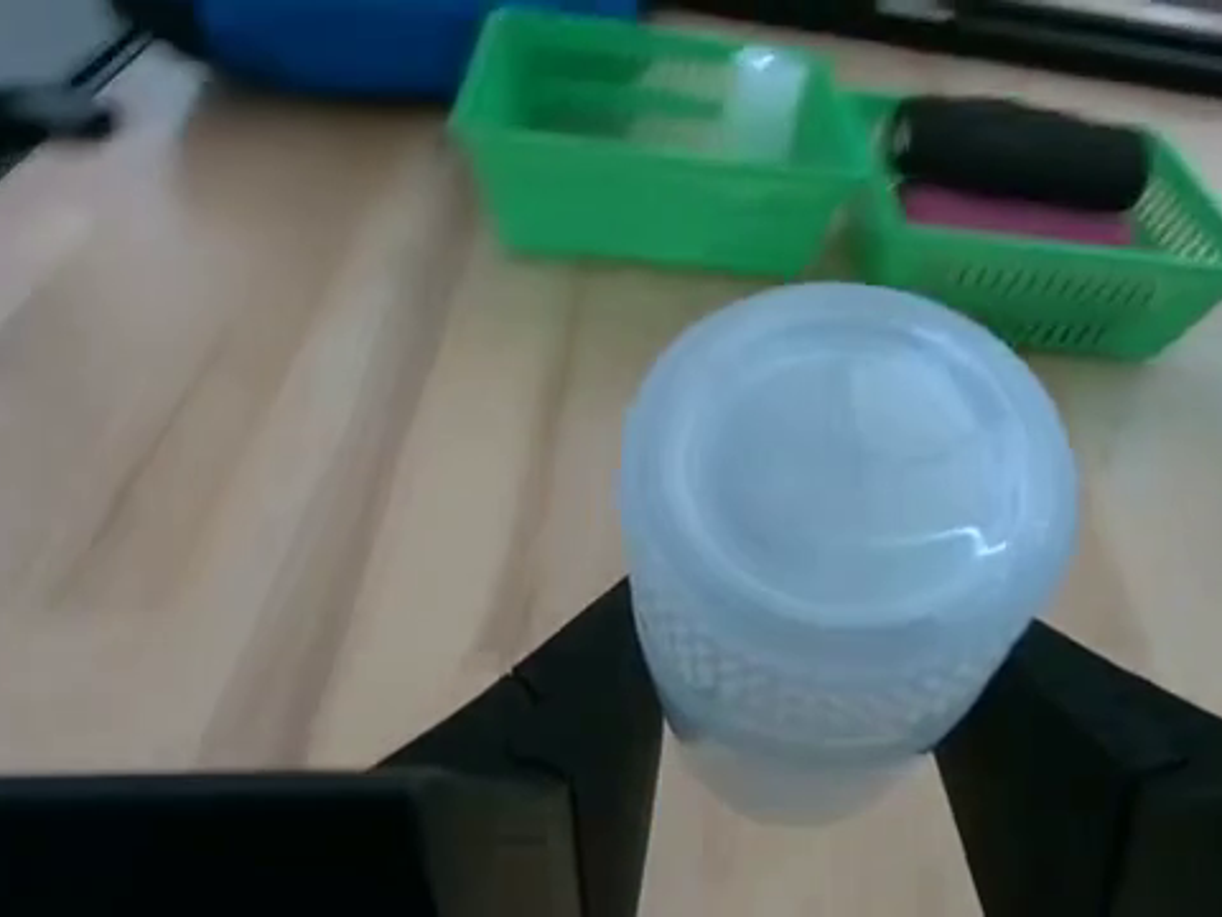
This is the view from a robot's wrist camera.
- Check the length of the black roll. I need it in centimetres. Just the number.
= 10.9
- I want to know how far the black roll is from the camera. I need it in centimetres. Just the number.
= 32.8
- The black roll: how wide (centimetres)? Just the number.
= 3.6
